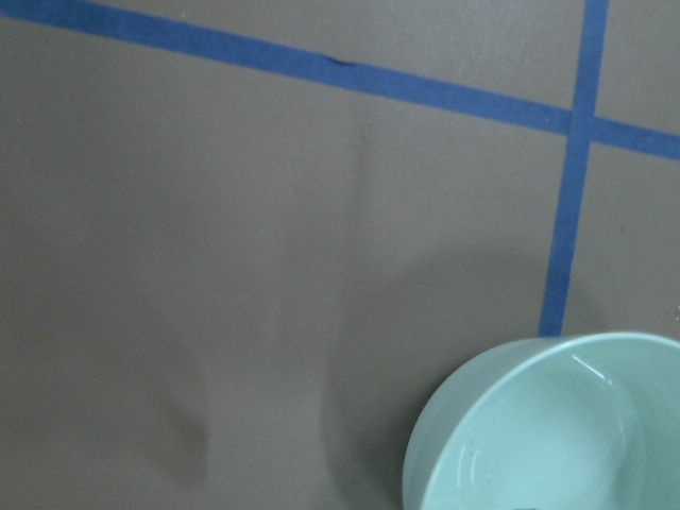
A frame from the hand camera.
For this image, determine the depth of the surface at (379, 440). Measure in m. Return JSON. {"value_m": 0.181}
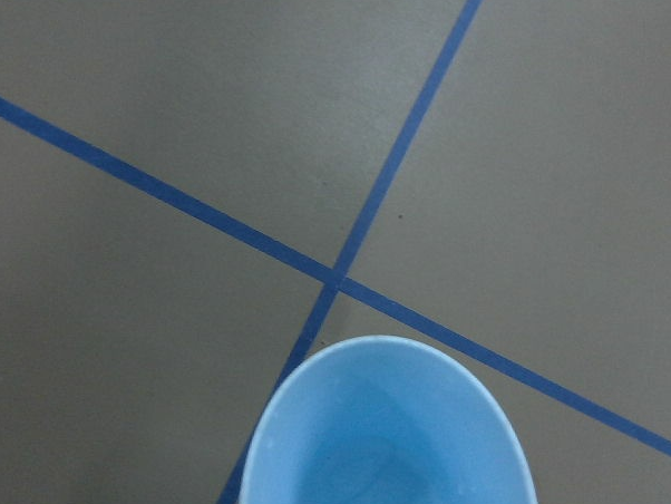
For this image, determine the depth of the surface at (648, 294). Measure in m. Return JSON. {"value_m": 0.370}
